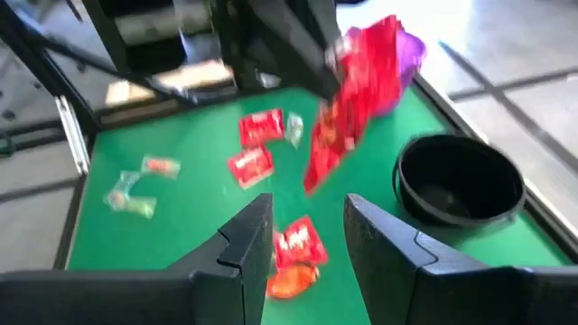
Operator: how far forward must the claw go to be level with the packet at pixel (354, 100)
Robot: 0.029 metres
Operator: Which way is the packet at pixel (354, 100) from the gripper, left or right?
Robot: Right
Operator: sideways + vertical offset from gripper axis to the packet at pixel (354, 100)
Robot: Right 0.017 metres and up 0.036 metres
